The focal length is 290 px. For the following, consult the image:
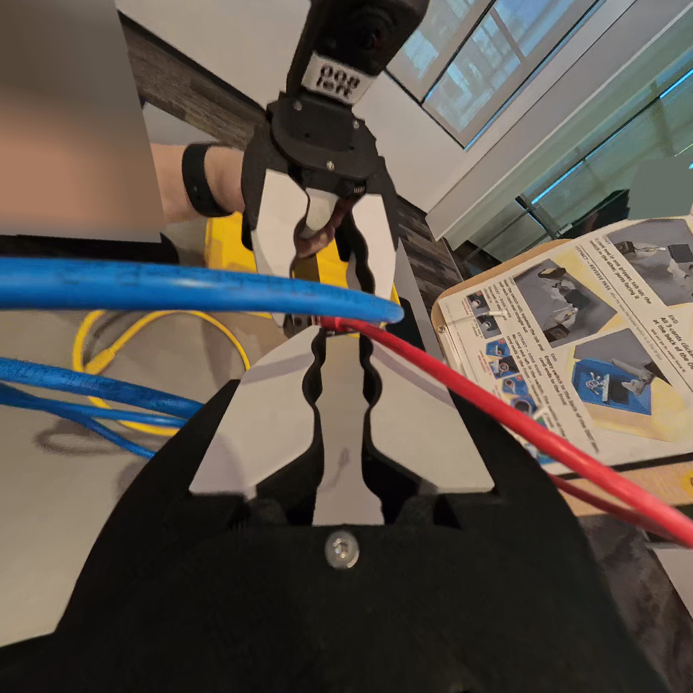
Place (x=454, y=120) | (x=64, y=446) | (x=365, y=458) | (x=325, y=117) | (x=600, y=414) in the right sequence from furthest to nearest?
(x=454, y=120), (x=600, y=414), (x=64, y=446), (x=325, y=117), (x=365, y=458)

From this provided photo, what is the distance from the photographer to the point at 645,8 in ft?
7.040

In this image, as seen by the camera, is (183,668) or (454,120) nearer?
(183,668)

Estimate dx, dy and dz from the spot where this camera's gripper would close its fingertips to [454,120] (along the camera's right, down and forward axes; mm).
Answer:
(1028, -2143, 2614)

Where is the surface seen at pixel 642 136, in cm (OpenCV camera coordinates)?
(333.8, -237.3, 328.1)

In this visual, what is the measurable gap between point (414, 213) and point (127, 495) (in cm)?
381.8

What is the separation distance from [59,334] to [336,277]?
1.420 feet

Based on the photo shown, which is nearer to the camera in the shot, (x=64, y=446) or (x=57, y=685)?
(x=57, y=685)

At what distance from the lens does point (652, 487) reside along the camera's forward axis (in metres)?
0.297

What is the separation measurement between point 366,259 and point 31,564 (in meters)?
0.326

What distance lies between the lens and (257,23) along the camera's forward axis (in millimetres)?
1962

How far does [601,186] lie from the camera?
3.763 meters

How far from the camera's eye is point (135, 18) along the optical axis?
1845mm

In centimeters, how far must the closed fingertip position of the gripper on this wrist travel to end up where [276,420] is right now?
7.2

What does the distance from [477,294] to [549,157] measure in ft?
11.366

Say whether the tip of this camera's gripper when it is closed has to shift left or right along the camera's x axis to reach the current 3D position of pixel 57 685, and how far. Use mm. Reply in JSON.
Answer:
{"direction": "left", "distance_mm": 37}

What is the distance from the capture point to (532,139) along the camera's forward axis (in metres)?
2.677

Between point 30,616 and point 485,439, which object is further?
point 30,616

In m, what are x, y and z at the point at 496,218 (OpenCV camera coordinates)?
(1.930, -1.651, 3.742)

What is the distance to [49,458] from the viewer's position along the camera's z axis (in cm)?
24.3

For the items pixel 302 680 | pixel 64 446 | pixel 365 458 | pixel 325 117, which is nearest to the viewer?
pixel 302 680

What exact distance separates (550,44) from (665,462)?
11.930 ft

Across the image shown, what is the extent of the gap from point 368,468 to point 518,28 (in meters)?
3.620

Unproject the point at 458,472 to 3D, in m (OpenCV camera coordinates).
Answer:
(0.026, 0.029, 0.067)

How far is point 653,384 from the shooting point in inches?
12.57

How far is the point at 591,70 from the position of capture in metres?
2.368

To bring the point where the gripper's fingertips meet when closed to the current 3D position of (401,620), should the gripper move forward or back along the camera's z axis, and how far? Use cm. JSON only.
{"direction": "back", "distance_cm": 10.3}
